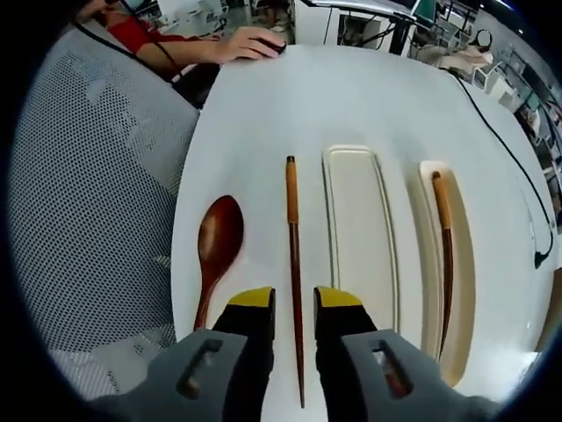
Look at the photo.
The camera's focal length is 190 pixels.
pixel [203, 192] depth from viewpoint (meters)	0.166
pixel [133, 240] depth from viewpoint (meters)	0.126
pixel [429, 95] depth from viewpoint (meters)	0.220
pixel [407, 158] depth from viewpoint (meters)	0.169
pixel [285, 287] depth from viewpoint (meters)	0.131
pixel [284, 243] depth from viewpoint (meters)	0.144
